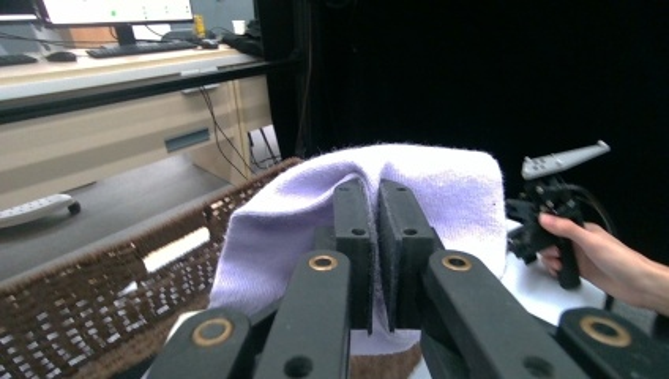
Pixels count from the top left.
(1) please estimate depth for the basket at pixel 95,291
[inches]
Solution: 13 in
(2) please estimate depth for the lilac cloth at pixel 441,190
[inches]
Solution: 5 in
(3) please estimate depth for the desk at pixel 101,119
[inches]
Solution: 52 in
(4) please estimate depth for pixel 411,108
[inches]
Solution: 57 in
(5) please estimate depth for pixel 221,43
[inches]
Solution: 68 in
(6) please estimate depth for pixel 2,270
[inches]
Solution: 54 in
